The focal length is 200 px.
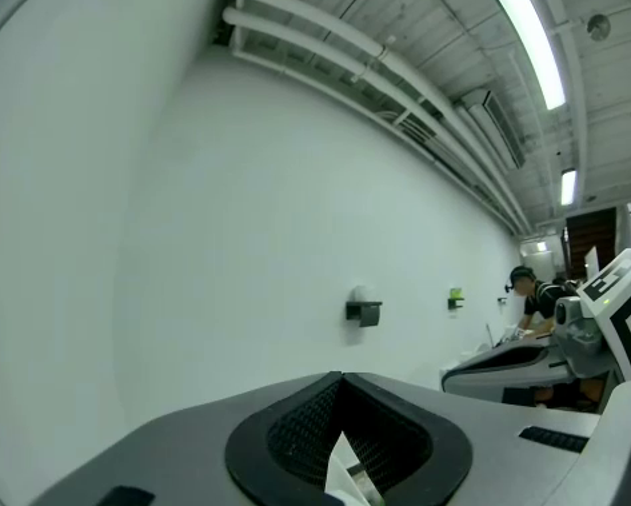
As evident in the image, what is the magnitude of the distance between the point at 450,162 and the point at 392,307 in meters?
1.91

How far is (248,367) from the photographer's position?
78.3 centimetres

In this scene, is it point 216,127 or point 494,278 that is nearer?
point 216,127

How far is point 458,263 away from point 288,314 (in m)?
1.86

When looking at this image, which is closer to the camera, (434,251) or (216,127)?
(216,127)

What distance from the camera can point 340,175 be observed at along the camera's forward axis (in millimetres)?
1243

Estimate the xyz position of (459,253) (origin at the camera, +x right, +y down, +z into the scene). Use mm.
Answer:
(1558, -29, 1877)

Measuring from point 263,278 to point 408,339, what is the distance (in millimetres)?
1094

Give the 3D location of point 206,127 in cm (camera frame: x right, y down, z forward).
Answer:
(-55.6, -63.6, 89.5)

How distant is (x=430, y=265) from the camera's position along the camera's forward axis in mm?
1538

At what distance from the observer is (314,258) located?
1043 mm

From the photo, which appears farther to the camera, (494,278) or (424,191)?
(494,278)

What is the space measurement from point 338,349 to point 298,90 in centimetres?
168.3

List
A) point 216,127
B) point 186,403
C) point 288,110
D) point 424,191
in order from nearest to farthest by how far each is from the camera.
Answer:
point 186,403 < point 216,127 < point 288,110 < point 424,191

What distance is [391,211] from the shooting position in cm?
140.9

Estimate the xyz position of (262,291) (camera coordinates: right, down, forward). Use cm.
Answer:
(-24.1, 17.1, 88.7)

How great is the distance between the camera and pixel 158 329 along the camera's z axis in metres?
0.66

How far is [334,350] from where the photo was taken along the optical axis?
98.7cm

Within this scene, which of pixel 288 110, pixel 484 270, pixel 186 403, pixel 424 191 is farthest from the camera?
pixel 484 270

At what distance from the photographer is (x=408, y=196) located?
1.56 m

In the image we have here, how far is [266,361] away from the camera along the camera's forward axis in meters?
0.82

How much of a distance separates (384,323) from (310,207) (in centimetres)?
84.5

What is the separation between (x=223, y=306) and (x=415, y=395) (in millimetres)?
861
